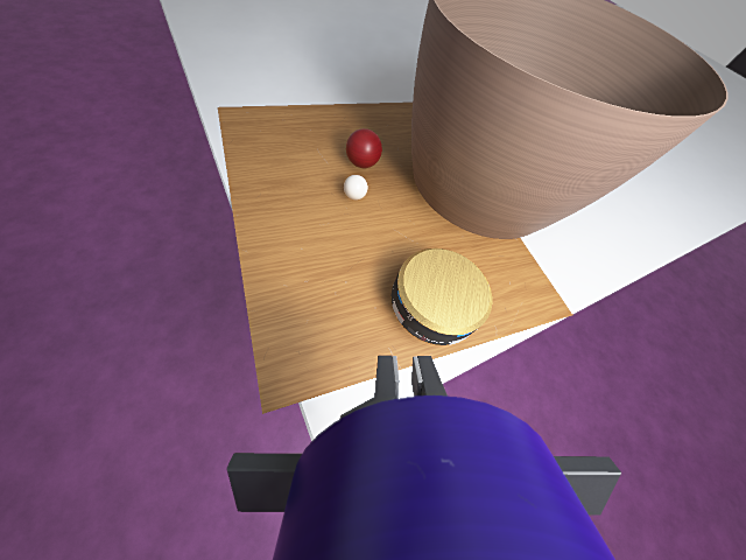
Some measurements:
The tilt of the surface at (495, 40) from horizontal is 82 deg.
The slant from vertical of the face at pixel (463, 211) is 17 deg.
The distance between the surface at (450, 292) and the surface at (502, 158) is 11.4 cm.
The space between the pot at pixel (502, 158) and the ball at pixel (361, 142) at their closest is 3.4 cm.
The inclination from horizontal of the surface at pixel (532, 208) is 77 deg.
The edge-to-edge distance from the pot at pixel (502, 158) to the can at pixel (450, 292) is 5.2 cm.
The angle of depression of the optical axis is 58 deg.
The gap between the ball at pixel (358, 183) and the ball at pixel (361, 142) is 2.3 cm.
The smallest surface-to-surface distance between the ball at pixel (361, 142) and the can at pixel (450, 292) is 13.6 cm.
